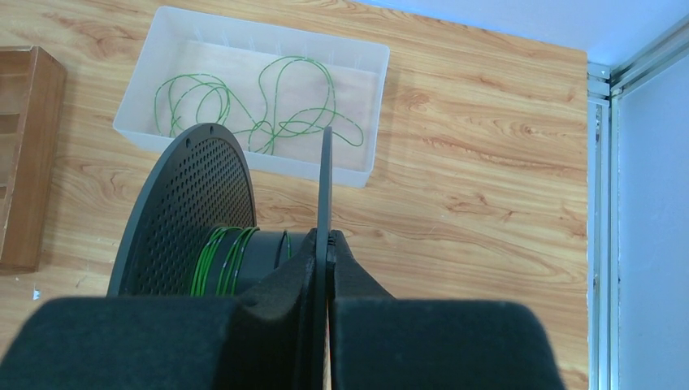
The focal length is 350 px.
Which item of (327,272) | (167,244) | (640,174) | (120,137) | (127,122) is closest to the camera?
(327,272)

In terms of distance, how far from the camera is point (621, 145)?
514 mm

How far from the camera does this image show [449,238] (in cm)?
42.6

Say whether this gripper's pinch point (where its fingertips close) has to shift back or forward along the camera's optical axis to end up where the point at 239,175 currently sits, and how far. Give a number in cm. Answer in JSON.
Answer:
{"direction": "forward", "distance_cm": 6.3}

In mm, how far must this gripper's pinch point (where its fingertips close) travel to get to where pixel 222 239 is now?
61

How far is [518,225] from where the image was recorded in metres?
0.436

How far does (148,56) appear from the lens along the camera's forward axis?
1.367 feet

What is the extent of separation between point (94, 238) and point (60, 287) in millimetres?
60

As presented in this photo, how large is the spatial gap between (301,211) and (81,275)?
255 mm

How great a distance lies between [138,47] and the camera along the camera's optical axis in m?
0.472

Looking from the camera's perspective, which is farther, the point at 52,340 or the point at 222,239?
the point at 222,239

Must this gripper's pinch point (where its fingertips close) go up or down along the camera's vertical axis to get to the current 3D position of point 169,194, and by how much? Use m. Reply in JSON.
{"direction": "up", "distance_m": 0.019}

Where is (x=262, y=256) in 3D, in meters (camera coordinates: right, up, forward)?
(-0.039, -0.032, 0.174)

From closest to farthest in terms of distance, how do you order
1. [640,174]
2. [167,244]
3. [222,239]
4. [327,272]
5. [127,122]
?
[327,272] < [167,244] < [222,239] < [127,122] < [640,174]

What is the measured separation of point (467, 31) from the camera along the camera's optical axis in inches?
20.24

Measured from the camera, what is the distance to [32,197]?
15.13 inches

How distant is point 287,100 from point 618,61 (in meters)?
0.498

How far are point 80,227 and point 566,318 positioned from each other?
579 millimetres

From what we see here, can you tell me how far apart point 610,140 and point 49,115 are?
75.5cm

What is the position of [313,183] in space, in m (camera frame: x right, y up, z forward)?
(-0.035, 0.012, 0.434)

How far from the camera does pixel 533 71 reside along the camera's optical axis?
19.78 inches

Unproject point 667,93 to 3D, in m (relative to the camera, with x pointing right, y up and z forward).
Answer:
(0.439, 0.133, 0.466)

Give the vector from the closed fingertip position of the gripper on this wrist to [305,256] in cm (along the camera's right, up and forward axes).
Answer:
(-0.5, 0.0, -3.9)

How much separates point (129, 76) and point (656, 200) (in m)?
0.707

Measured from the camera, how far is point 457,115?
47.4cm

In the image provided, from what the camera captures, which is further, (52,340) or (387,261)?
(387,261)
